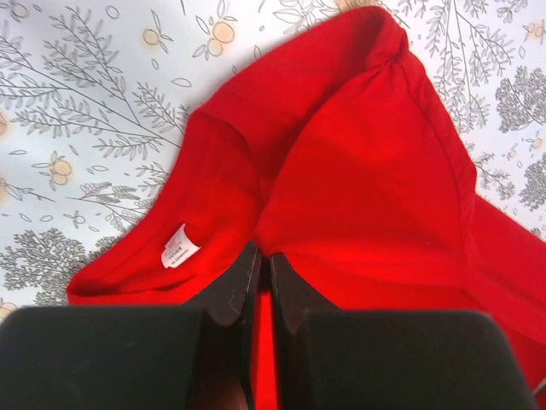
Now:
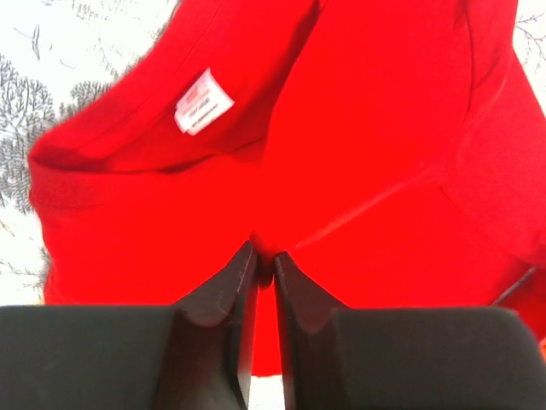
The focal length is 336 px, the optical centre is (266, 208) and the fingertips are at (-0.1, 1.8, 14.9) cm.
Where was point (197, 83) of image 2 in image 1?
[175, 234]
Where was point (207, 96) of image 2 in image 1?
[180, 246]
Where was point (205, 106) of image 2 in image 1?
[179, 251]
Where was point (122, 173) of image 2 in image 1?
[130, 293]
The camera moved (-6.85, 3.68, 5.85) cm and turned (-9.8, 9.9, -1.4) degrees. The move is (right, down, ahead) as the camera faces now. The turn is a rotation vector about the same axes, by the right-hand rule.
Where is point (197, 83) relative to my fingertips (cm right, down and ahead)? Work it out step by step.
Same point in image 1: (175, 234)
Lens distortion: small
Corrected for the turn = (175, 234) rotated by (9.8, -9.9, 1.4) degrees = (109, 173)
Shift in y = 173 - 83 = 90 px
Pixels from centre = 173 - 208 = -35 px
Depth = (focal length · move down - pixels from centre · move ahead) / shift = (336 · 3.68 - (-35) · 5.85) / 90 = (1236.48 - (-204.75)) / 90 = 1441.23 / 90 = 16.0 cm
Right of the camera = (x - centre x) · depth / focal length = (197 - 266) · 16.0 / 336 = -3.3 cm
Down from the camera = (y - centre y) · depth / focal length = (83 - 208) · 16.0 / 336 = -6.0 cm
From the fingertips = (right, down, depth) - fingertips = (-3.3, -6.0, 16.0) - (-0.1, 1.8, 14.9) = (-3.2, -7.8, 1.1) cm
Between the fingers? no
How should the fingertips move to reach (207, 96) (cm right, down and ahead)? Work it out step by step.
Same point in image 1: (180, 246)
Lens distortion: small
Corrected for the turn = (180, 246) rotated by (9.8, -9.9, 1.4) degrees = (115, 186)
Shift in x = 115 - 207 = -92 px
Pixels from centre = 115 - 266 = -151 px
Depth = (focal length · move right - pixels from centre · move ahead) / shift = (336 · (-6.85) - (-151) · 5.85) / (-92) = (-2301.6 - (-883.35)) / (-92) = -1418.25 / (-92) = 15.4 cm
Right of the camera = (x - centre x) · depth / focal length = (207 - 266) · 15.4 / 336 = -2.7 cm
Down from the camera = (y - centre y) · depth / focal length = (96 - 208) · 15.4 / 336 = -5.1 cm
From the fingertips = (right, down, depth) - fingertips = (-2.7, -5.1, 15.4) - (-0.1, 1.8, 14.9) = (-2.6, -6.9, 0.5) cm
Between the fingers? no
